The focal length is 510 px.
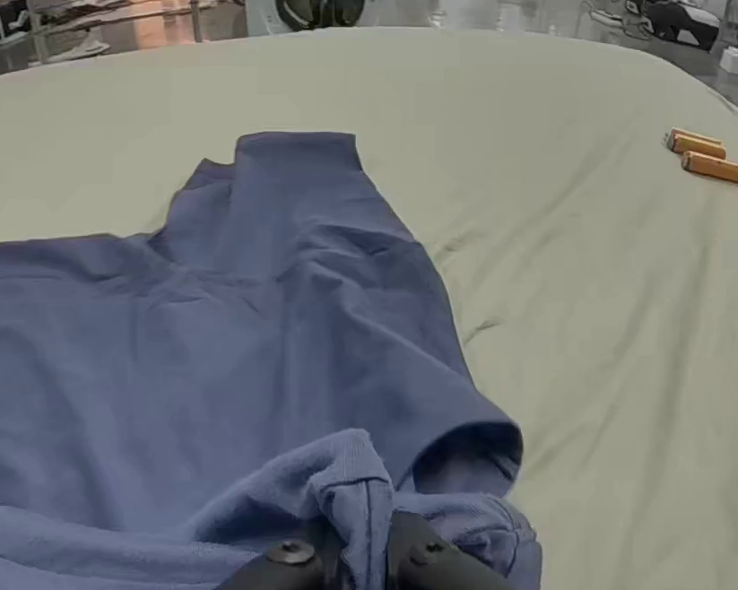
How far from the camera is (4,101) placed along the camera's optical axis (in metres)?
0.718

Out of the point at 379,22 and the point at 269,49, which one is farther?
the point at 379,22

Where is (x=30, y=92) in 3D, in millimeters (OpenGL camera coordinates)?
(-605, 360, -735)

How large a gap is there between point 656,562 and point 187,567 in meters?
0.196

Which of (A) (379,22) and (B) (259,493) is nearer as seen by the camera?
(B) (259,493)

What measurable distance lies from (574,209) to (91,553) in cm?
40.3

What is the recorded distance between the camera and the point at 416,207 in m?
0.400

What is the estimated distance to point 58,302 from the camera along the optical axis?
31.7cm

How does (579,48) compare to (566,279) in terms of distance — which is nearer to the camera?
(566,279)

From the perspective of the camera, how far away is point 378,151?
1.572 feet

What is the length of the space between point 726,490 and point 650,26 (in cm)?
494.7

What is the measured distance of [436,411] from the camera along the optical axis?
218 mm

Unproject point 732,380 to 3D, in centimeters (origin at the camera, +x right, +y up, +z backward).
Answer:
(22.4, -5.3, -26.1)

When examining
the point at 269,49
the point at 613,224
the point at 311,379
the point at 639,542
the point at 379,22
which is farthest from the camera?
the point at 379,22

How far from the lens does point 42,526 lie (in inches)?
5.39

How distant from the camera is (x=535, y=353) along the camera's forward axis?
0.284m

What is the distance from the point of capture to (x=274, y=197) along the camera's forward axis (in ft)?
1.261

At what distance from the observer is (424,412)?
219 millimetres

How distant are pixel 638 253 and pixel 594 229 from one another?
4.1 centimetres

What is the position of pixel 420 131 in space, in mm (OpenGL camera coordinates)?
(53, 171, -514)

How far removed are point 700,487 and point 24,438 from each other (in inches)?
14.41

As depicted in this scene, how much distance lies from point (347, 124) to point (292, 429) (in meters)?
0.378

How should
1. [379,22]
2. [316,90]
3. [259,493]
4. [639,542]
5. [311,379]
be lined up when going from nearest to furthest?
1. [259,493]
2. [639,542]
3. [311,379]
4. [316,90]
5. [379,22]
